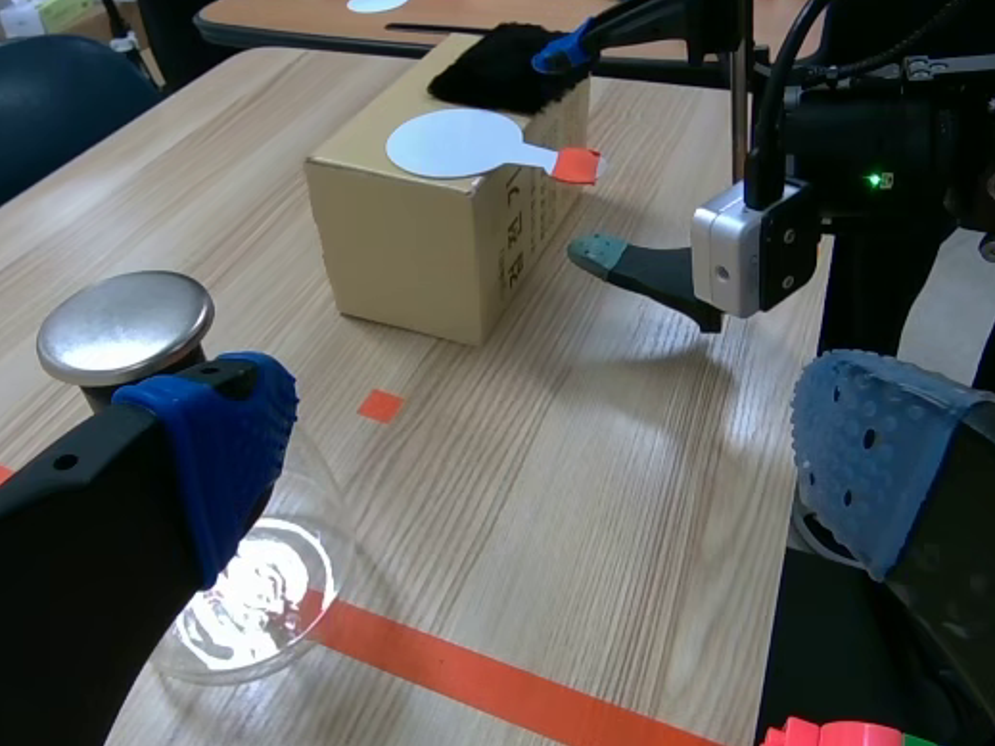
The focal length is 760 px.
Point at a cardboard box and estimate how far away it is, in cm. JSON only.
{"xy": [426, 254], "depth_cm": 38.7}
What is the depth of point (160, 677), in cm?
29.3
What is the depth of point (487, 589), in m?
0.311
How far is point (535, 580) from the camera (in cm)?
31.3
